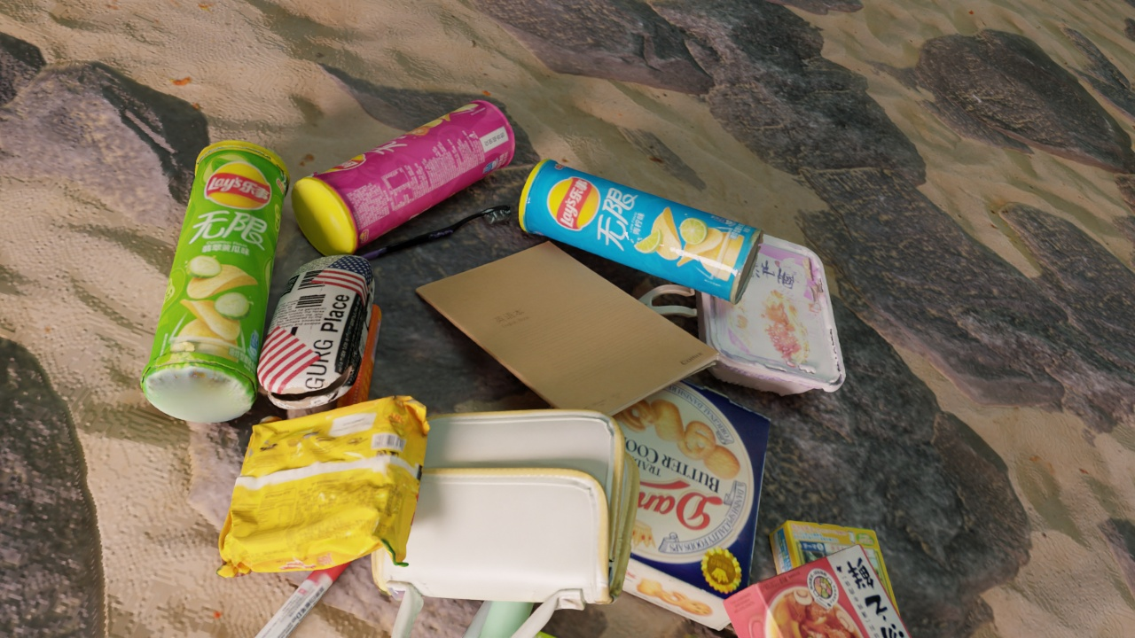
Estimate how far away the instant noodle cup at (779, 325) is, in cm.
77.6
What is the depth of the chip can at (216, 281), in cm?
59.1
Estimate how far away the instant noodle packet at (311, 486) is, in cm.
51.2
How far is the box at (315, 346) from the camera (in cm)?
59.3
